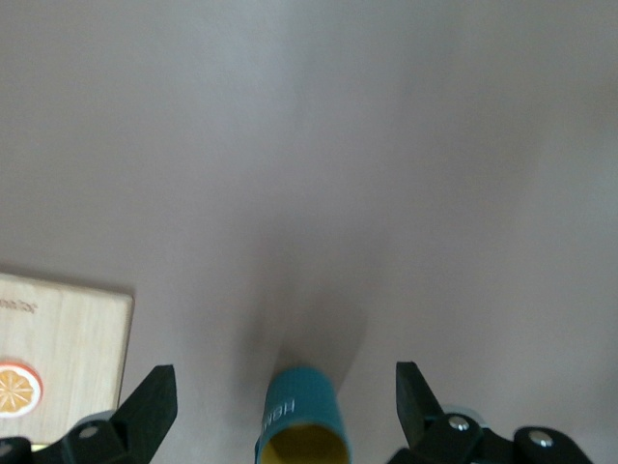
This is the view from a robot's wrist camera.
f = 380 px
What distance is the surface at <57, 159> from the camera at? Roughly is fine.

35 cm

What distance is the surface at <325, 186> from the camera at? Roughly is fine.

37 cm

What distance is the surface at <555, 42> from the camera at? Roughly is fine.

37 cm

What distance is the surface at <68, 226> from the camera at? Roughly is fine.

36 cm

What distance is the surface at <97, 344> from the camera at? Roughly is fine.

36 cm

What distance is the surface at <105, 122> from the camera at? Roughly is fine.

35 cm

